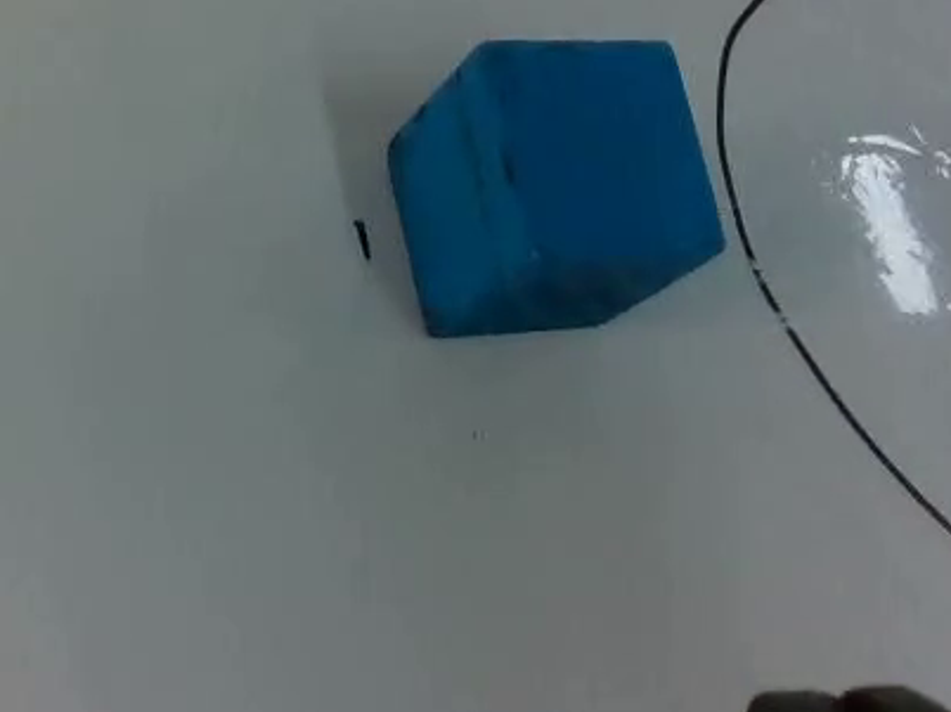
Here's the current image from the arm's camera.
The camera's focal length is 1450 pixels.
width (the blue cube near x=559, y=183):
7.2 centimeters
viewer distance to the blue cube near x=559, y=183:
31.7 centimeters
